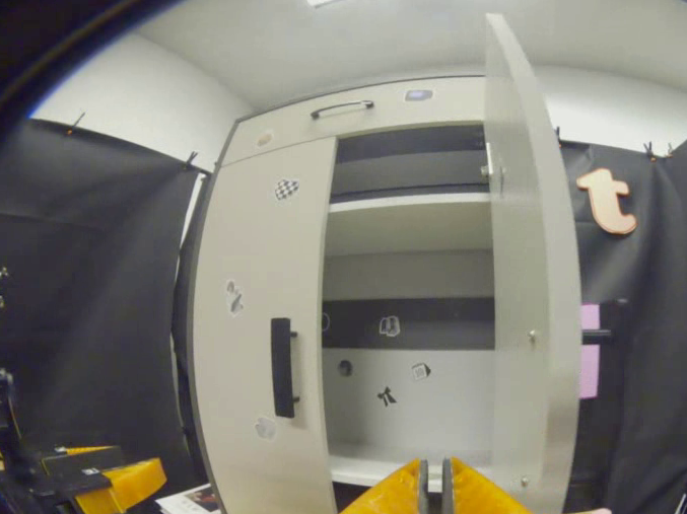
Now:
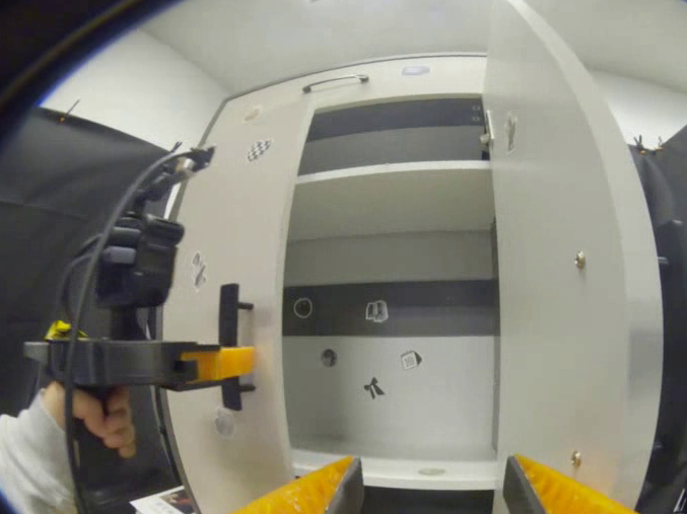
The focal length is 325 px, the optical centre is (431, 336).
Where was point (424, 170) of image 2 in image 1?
[428, 203]
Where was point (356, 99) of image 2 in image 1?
[362, 128]
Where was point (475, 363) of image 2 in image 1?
[479, 375]
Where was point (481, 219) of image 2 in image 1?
[486, 240]
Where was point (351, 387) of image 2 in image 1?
[366, 396]
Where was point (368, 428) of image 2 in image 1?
[383, 433]
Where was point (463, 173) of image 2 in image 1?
[463, 205]
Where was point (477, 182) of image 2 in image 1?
[479, 212]
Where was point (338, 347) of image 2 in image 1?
[353, 358]
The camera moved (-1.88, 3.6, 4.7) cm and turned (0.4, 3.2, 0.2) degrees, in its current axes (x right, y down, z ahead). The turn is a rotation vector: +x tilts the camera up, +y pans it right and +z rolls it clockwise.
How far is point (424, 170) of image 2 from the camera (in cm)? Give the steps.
Match in image 1: (428, 203)
Lens distortion: too large to triangulate
Depth ~ 36.6 cm
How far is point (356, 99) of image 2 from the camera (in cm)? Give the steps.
Match in image 1: (362, 128)
Lens distortion: too large to triangulate
Depth ~ 35.8 cm
